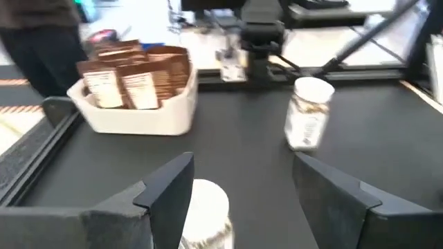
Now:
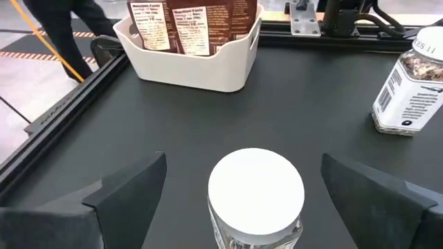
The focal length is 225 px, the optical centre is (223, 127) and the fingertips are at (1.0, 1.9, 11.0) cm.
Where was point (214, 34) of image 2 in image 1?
[159, 91]
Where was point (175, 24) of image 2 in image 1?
[125, 87]
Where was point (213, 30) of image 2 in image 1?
[158, 88]
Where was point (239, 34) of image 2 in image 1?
[180, 87]
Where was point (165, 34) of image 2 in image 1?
[117, 94]
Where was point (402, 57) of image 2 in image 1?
[293, 98]
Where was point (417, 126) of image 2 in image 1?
[313, 143]
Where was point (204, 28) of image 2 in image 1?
[150, 88]
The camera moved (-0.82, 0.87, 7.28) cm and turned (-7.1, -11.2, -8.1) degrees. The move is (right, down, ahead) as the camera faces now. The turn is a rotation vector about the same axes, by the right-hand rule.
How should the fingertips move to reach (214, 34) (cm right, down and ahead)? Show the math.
Same point in image 1: (159, 91)
Lens distortion: small
Without the rotation = (159, 91) rotated by (7.1, 11.2, 8.1) degrees = (211, 58)
Parallax in y = 58 - 34 = 24 px
Pixels from centre = 58 - 127 = -69 px
Depth = (focal length * move down - pixels from centre * move ahead) / parallax = (225 * 0.87 - (-69) * 7.28) / 24 = (195.75 - (-502.32)) / 24 = 698.07 / 24 = 29.1 cm
Right of the camera = (x - centre x) * depth / focal length = (214 - 223) * 29.1 / 225 = -1.2 cm
Down from the camera = (y - centre y) * depth / focal length = (34 - 127) * 29.1 / 225 = -12.0 cm
From the fingertips = (right, down, depth) - fingertips = (-1.2, -12.0, 29.1) - (1.0, 1.9, 11.0) = (-2.2, -13.9, 18.1) cm
Would the fingertips close on that exact spot? no
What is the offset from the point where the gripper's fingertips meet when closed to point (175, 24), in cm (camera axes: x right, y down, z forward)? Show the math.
Same point in image 1: (125, 87)
Lens distortion: small
Without the rotation = (125, 87) rotated by (7.1, 11.2, 8.1) degrees = (180, 51)
Parallax in y = 51 - 24 = 27 px
Pixels from centre = 51 - 127 = -76 px
Depth = (focal length * move down - pixels from centre * move ahead) / parallax = (225 * 0.87 - (-76) * 7.28) / 27 = (195.75 - (-553.28)) / 27 = 749.03 / 27 = 27.7 cm
Right of the camera = (x - centre x) * depth / focal length = (175 - 223) * 27.7 / 225 = -5.9 cm
Down from the camera = (y - centre y) * depth / focal length = (24 - 127) * 27.7 / 225 = -12.7 cm
From the fingertips = (right, down, depth) - fingertips = (-5.9, -12.7, 27.7) - (1.0, 1.9, 11.0) = (-6.9, -14.6, 16.7) cm
Would the fingertips close on that exact spot? no
